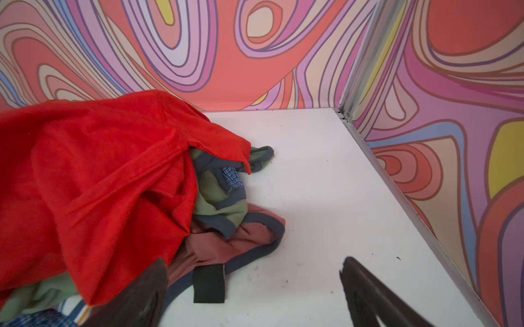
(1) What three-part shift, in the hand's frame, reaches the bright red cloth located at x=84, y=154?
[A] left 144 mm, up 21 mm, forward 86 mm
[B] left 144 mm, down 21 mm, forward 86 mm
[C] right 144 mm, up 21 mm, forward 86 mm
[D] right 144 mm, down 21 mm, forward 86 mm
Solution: [A] left 144 mm, up 21 mm, forward 86 mm
